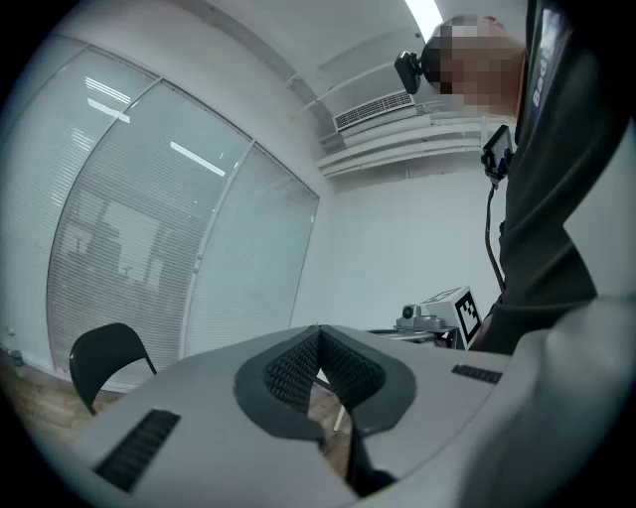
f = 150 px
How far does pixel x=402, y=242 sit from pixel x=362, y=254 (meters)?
0.51
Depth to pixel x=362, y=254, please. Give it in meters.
1.83
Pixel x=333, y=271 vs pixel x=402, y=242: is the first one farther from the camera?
Yes
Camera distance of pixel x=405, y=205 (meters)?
1.70
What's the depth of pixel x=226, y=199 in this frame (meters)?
1.16
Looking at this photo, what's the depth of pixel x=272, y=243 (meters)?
1.58
